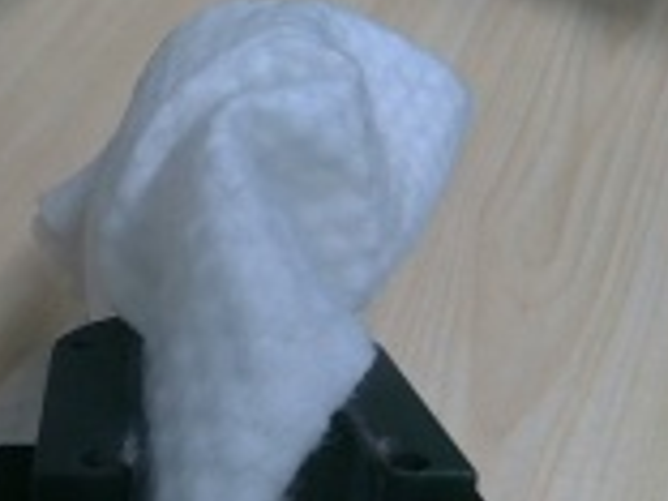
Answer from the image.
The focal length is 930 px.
[request] Need to know the nearer one: the tissue at (271, 224) or point (507, 391).
[reply] The tissue at (271, 224)
[request] Need to know the nearer one: point (27, 10) or point (259, 323).
[reply] Point (259, 323)
[request] Need to know the nearer one: point (27, 417) or point (139, 387).
[reply] Point (139, 387)
[request] Need to know the nearer one: point (447, 57) or point (421, 481).
[reply] Point (421, 481)
